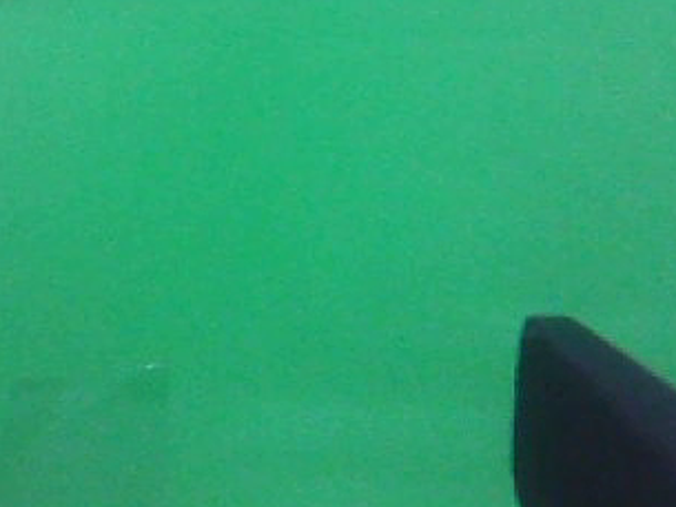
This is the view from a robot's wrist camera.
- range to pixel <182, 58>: 493 millimetres
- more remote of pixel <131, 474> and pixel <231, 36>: pixel <231, 36>
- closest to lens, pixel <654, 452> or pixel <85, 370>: pixel <654, 452>
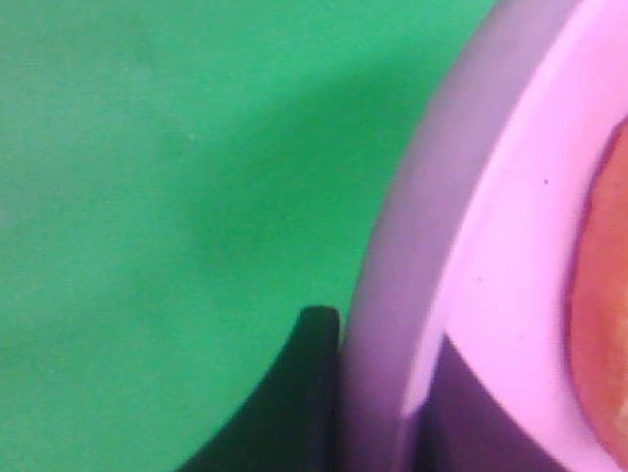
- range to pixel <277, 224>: 315 millimetres
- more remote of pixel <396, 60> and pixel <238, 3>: pixel <396, 60>
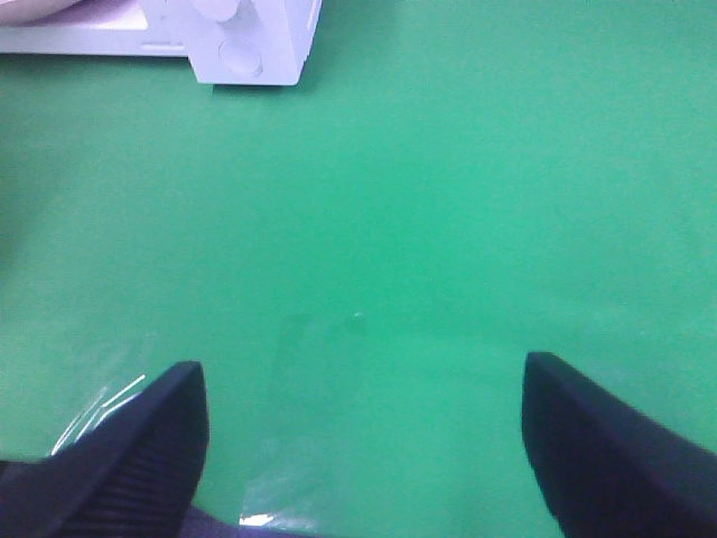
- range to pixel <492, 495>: 320 millimetres
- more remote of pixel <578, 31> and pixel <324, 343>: pixel <578, 31>
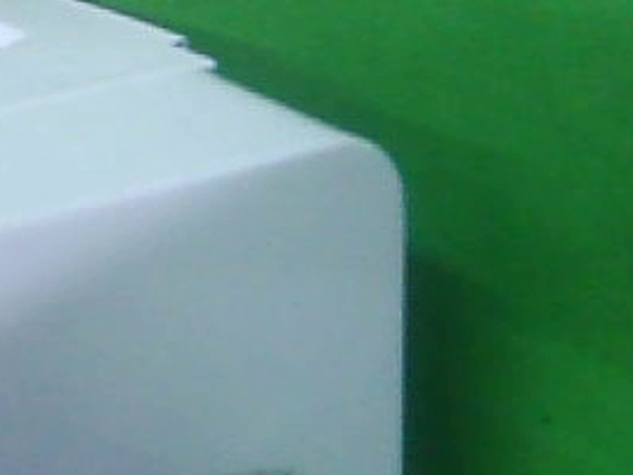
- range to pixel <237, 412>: 104 millimetres
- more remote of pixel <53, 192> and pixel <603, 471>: pixel <603, 471>
